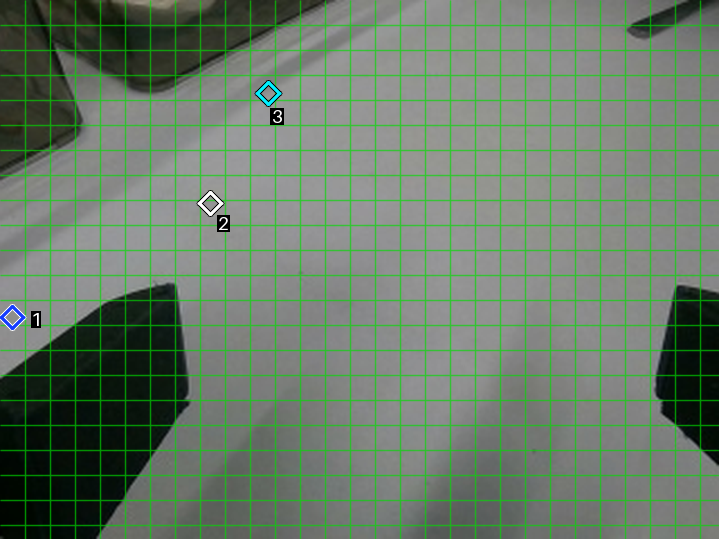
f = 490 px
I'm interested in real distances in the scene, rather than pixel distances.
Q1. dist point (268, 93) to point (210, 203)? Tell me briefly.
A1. Estimated: 6.6 cm.

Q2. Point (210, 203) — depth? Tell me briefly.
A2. 16.4 cm.

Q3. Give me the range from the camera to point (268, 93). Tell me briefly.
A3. Depth: 20.3 cm.

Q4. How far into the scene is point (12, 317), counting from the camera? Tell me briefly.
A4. 13.2 cm, roughly.

